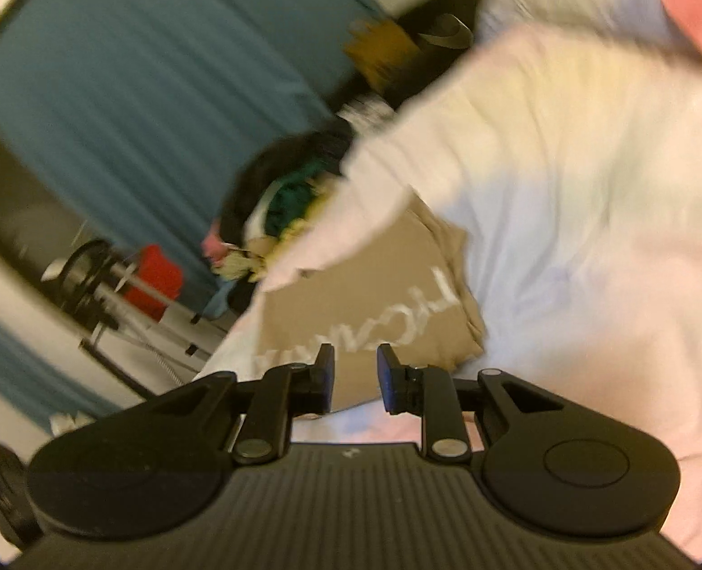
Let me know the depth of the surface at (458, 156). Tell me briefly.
The surface at (458, 156) is at a depth of 384 mm.

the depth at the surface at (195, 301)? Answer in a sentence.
The z-distance from the camera to the surface at (195, 301) is 1344 mm.

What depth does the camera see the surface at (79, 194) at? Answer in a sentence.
The z-distance from the camera to the surface at (79, 194) is 1063 mm.

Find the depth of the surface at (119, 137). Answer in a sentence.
The picture puts the surface at (119, 137) at a depth of 1087 mm.

